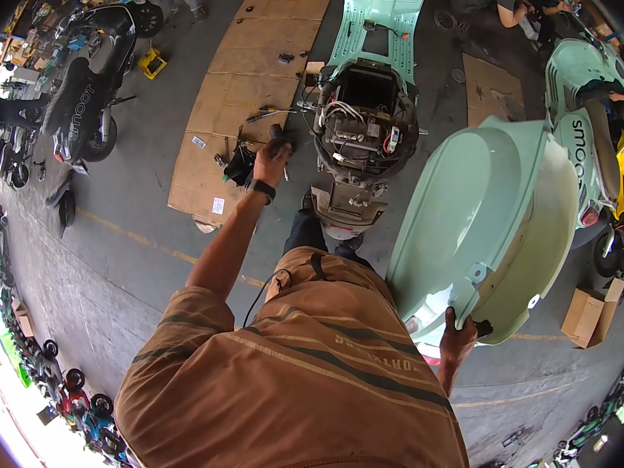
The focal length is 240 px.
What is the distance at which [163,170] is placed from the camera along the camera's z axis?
1.53m

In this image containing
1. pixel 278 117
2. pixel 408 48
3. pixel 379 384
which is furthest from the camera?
pixel 278 117

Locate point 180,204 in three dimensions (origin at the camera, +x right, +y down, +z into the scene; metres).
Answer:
(-0.934, -0.212, 1.528)

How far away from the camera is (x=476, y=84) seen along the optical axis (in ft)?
4.07

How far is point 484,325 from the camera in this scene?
561 millimetres

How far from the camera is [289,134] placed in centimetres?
142.9

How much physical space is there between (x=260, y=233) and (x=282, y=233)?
5.67 inches

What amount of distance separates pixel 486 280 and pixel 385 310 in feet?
2.04

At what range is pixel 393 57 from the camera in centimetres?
93.5

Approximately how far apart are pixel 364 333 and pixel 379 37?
126.3cm

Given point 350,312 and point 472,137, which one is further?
point 472,137

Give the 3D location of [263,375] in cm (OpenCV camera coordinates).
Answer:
(-4.1, 11.9, 17.5)

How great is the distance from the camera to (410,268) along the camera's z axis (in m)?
0.56

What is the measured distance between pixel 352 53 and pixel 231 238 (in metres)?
1.11

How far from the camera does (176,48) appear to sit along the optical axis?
4.625ft

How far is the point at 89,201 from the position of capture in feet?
5.57

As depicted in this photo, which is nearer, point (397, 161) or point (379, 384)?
point (379, 384)

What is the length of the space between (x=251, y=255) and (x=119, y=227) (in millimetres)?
1387

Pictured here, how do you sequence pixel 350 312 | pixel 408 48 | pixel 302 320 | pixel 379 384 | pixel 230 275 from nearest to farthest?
pixel 379 384
pixel 302 320
pixel 350 312
pixel 230 275
pixel 408 48

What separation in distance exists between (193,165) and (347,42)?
1262mm

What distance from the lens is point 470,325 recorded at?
38.6 centimetres

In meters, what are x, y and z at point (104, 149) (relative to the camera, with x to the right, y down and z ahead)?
(-1.899, -0.769, 1.481)

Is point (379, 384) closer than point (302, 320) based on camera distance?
Yes
